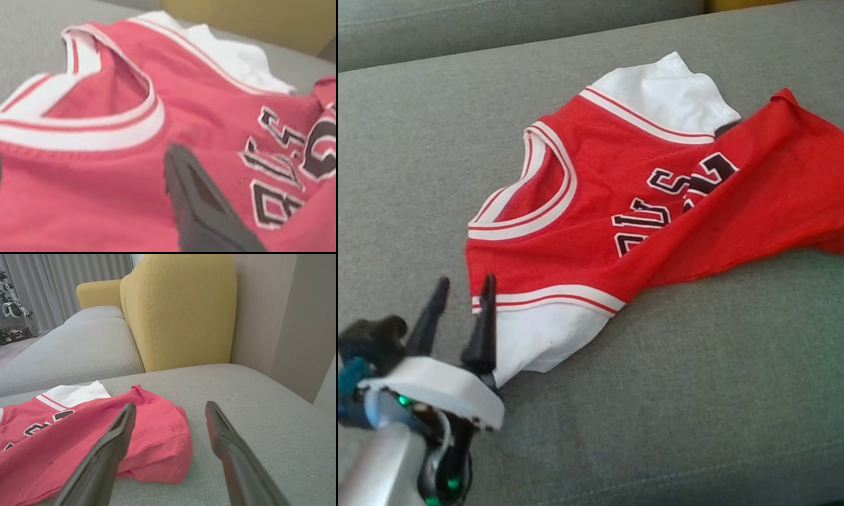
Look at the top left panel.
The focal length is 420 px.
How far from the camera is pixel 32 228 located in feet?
0.523

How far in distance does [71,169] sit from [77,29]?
14.9 cm

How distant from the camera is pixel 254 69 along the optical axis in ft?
1.339

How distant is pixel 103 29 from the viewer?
0.310 metres

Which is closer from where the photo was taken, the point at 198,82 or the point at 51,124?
the point at 51,124

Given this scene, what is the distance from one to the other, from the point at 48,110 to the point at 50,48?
0.090 m

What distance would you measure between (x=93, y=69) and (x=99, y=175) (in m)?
0.098

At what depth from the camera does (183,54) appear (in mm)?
337

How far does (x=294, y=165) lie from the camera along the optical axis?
0.292 m

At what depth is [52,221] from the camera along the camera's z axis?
168 mm

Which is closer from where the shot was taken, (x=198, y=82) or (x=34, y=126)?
(x=34, y=126)

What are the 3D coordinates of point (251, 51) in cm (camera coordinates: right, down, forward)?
(7.7, -7.1, 41.7)

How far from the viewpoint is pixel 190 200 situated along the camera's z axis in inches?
3.48

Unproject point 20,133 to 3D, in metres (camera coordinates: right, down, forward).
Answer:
(-0.068, 0.004, 0.183)

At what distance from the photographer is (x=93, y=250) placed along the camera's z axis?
170 millimetres

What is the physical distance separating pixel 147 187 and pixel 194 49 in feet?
0.591

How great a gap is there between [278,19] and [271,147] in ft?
1.517

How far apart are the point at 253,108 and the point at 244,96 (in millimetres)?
13

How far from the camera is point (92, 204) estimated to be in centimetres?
18.7

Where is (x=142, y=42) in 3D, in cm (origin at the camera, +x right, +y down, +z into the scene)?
(-1.9, -6.4, 31.9)
